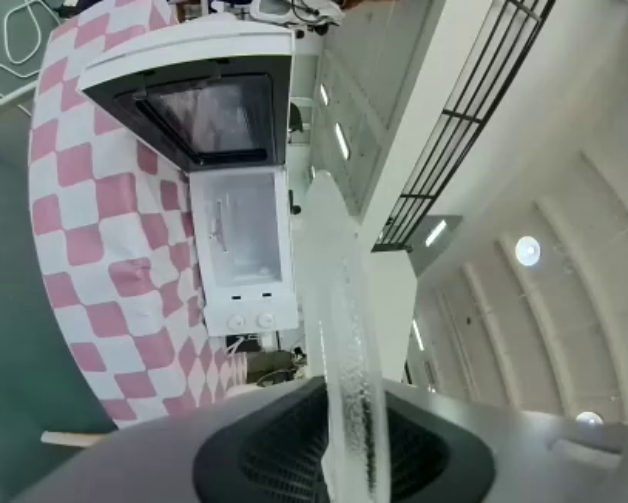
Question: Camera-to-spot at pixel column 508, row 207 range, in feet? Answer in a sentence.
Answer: The spot at pixel column 508, row 207 sits about 9 feet away.

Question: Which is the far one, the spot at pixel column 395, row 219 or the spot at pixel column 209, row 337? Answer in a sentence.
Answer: The spot at pixel column 395, row 219 is the more distant one.

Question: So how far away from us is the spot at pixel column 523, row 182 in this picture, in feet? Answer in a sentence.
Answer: It's about 7 feet away.

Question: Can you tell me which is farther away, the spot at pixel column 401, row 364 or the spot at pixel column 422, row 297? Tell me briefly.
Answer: The spot at pixel column 422, row 297, by depth.

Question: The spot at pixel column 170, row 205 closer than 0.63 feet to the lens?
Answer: no

